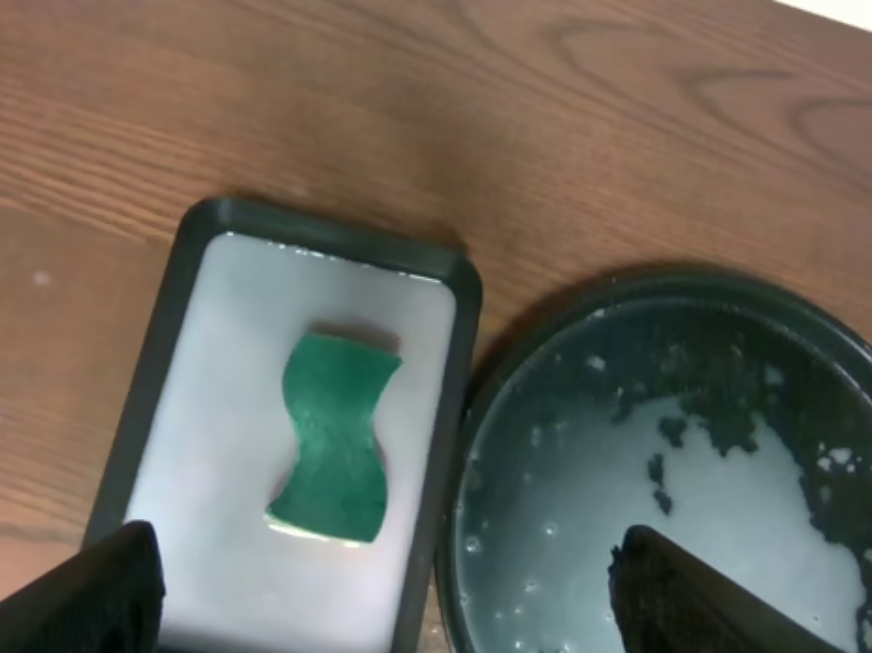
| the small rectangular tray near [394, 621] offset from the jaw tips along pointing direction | 0.18 metres |
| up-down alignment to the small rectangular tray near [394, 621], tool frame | 0.24 metres down |
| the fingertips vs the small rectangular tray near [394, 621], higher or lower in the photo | higher |
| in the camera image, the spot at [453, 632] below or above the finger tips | below |
